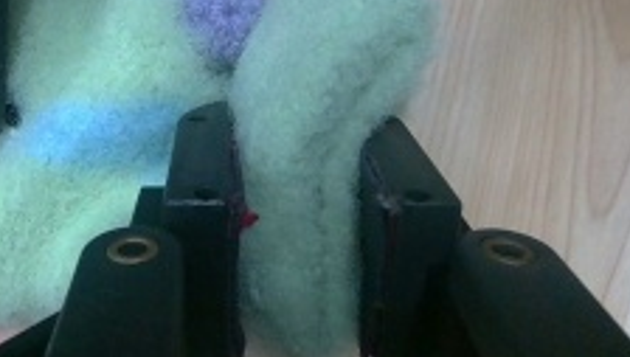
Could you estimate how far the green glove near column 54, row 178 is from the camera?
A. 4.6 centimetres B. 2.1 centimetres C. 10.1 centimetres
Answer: C
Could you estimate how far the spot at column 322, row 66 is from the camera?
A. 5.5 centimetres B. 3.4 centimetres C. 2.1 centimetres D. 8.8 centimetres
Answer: D
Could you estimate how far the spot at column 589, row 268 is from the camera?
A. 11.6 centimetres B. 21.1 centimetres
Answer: B
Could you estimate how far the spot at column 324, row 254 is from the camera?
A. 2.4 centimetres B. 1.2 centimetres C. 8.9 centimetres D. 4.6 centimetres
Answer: C
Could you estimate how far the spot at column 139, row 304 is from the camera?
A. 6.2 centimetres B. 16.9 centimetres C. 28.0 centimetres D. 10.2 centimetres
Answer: A
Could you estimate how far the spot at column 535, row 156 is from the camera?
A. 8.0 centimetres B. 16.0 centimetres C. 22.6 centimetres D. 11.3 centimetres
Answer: C
